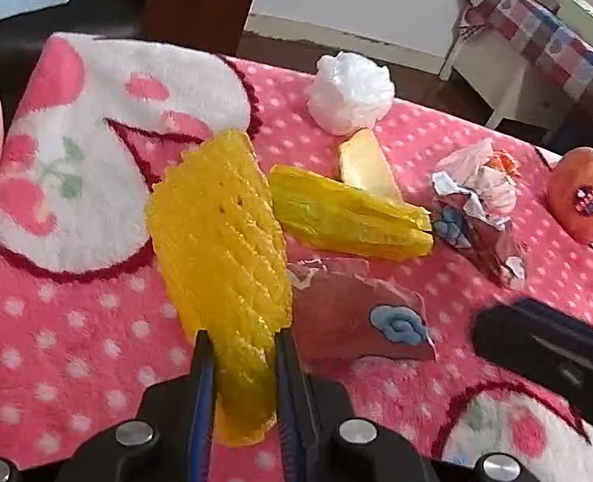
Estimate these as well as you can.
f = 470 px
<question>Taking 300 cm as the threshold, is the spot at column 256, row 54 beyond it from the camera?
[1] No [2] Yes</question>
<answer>[1]</answer>
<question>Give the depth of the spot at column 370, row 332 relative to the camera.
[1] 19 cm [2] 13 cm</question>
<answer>[1]</answer>
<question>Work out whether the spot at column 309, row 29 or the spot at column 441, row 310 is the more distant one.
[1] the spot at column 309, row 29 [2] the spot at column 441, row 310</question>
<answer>[1]</answer>
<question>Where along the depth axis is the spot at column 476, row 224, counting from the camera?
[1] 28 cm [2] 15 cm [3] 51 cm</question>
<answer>[1]</answer>
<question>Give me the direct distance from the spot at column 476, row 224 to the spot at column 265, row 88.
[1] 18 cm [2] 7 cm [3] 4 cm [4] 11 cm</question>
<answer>[1]</answer>
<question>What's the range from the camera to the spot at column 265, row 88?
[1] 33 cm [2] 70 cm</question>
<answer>[1]</answer>
